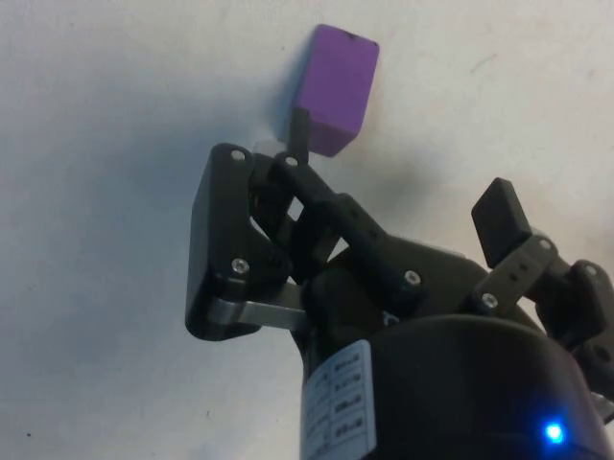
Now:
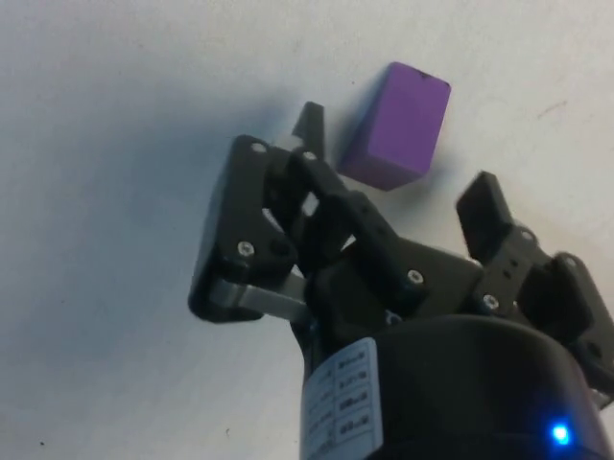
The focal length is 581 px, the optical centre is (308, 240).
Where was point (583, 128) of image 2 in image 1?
[517, 80]
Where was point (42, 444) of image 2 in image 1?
[29, 435]
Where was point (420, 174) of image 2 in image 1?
[356, 133]
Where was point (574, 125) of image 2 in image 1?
[507, 77]
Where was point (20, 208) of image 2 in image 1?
out of view
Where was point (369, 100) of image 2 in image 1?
[302, 64]
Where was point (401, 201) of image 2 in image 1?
[347, 166]
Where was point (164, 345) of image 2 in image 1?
[135, 326]
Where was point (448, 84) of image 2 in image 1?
[376, 44]
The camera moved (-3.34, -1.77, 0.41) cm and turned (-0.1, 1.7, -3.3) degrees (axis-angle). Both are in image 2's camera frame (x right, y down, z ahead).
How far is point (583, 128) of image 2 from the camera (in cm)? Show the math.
Same point in image 1: (517, 80)
Lens distortion: small
Without the rotation = (517, 80) rotated by (0.1, -1.7, 3.3) degrees = (507, 92)
Parallax in x = 507 - 583 = -76 px
Pixels from centre = 507 - 308 = 199 px
Depth = (focal length * move right - pixels from centre * move ahead) / parallax = (581 * (-3.34) - 199 * 0.41) / (-76) = (-1940.54 - 81.59) / (-76) = -2022.13 / (-76) = 26.6 cm
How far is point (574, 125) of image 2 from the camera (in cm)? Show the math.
Same point in image 1: (507, 77)
Lens distortion: small
Without the rotation = (507, 77) rotated by (0.1, -1.7, 3.3) degrees = (497, 89)
Parallax in x = 497 - 574 = -77 px
Pixels from centre = 497 - 308 = 189 px
Depth = (focal length * move right - pixels from centre * move ahead) / parallax = (581 * (-3.34) - 189 * 0.41) / (-77) = (-1940.54 - 77.49) / (-77) = -2018.03 / (-77) = 26.2 cm
